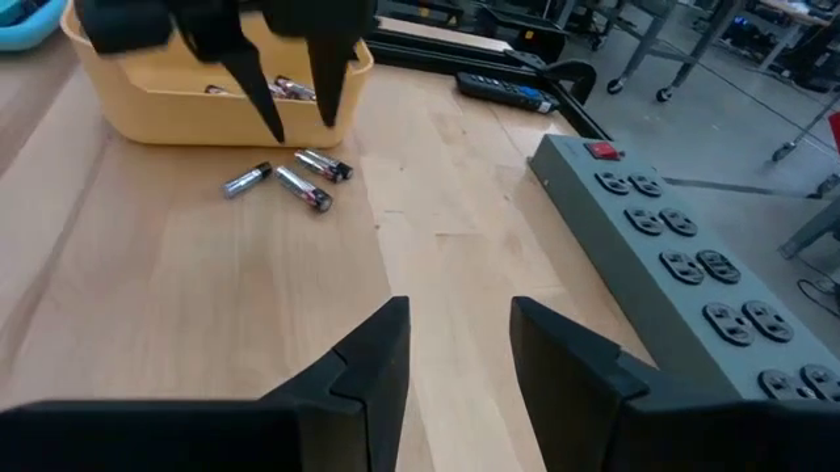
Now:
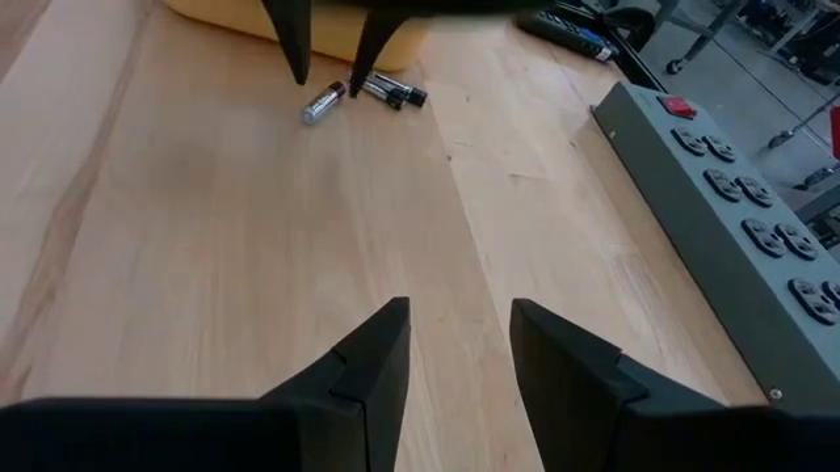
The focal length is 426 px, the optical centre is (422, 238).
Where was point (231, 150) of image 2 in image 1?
[172, 244]
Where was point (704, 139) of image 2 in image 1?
[629, 179]
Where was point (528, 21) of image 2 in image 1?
[466, 87]
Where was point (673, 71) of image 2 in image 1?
[664, 98]
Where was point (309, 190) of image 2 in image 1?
[239, 272]
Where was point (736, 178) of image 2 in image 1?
[660, 212]
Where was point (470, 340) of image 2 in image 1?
hidden
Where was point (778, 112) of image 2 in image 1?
[779, 124]
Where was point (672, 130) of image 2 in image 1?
[595, 174]
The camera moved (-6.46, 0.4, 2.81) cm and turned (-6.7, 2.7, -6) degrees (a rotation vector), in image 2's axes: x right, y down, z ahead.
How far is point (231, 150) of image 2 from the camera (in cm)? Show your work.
Same point in image 1: (172, 244)
Lens distortion: small
With the camera's turn undone = (172, 244) rotated by (6.7, -2.7, 6) degrees = (145, 165)
Disparity in x = 145 − 231 = -86 px
Pixels from centre = 145 − 422 = -277 px
Depth = (focal length × move right − pixels from centre × move ahead) / disparity = (426 × (-6.46) − (-277) × 2.81) / (-86) = (-2751.96 − (-778.37)) / (-86) = -1973.59 / (-86) = 22.9 cm
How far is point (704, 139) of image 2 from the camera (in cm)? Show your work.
Same point in image 1: (629, 179)
Lens distortion: small
With the camera's turn undone = (629, 179) rotated by (6.7, -2.7, 6) degrees = (616, 150)
Disparity in x = 616 − 704 = -88 px
Pixels from centre = 616 − 422 = 194 px
Depth = (focal length × move right − pixels from centre × move ahead) / disparity = (426 × (-6.46) − 194 × 2.81) / (-88) = (-2751.96 − 545.14) / (-88) = -3297.1 / (-88) = 37.5 cm
